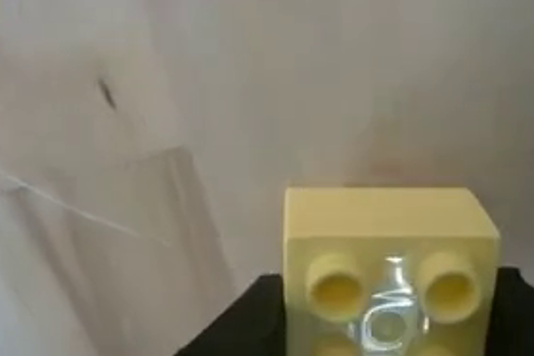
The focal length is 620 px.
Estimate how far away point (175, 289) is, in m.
0.124
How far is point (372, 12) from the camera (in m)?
0.108
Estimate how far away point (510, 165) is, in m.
0.118
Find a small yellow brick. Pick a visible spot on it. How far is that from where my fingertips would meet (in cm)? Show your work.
Where the fingertips would meet: pixel (372, 298), depth ≈ 11.0 cm
Small yellow brick: pixel (389, 247), depth ≈ 9.3 cm
Ahead = object depth - fingertip depth = 9.3 - 11.0 = -1.7 cm
Right of the fingertips ≈ 0.1 cm
Down from the fingertips ≈ -1.0 cm
Total distance = √(ahead² + right² + down²) = √((-1.7)² + 0.1² + (-1.0)²) = 2.0 cm
